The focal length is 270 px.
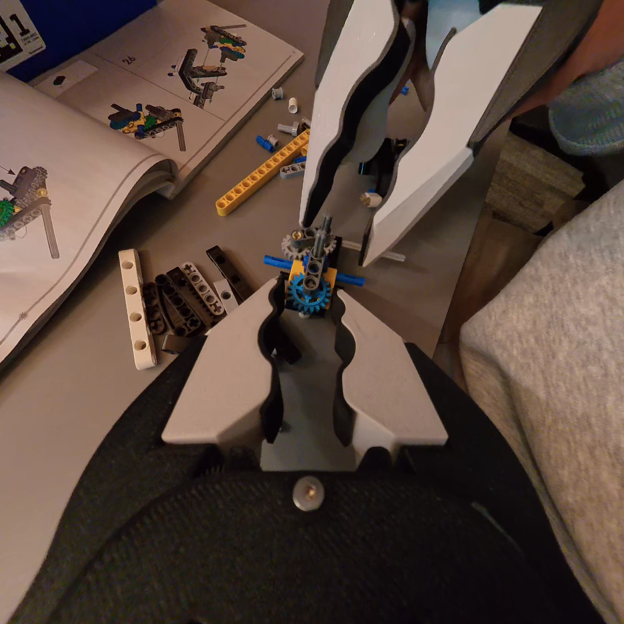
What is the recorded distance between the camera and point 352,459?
0.144 metres

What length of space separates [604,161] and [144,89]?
1.362 ft

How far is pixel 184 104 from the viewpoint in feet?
0.656

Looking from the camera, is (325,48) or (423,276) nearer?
(325,48)

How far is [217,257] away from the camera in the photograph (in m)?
0.162

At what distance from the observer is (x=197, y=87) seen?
20.8cm

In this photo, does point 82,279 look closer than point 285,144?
Yes

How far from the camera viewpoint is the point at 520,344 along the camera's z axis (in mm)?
146

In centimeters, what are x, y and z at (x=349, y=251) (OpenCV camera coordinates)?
(2.6, -4.3, 18.7)

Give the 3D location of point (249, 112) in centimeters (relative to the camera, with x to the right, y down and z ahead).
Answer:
(-4.9, -15.8, 21.0)

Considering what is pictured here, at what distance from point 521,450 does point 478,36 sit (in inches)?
7.56

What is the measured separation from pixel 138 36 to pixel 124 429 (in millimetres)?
307

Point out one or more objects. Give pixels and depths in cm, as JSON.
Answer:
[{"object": "gear assembly", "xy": [310, 281], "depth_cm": 12.8}, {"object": "grey table", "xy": [82, 389], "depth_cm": 13.4}, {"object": "instruction booklet", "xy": [99, 150], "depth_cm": 14.6}, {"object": "yellow beam", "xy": [264, 173], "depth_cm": 19.0}]

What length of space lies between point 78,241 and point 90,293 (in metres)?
0.028

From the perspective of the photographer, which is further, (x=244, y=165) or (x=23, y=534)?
(x=244, y=165)

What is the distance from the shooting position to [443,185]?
0.366 feet

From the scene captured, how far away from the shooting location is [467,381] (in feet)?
0.568

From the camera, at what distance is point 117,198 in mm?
143
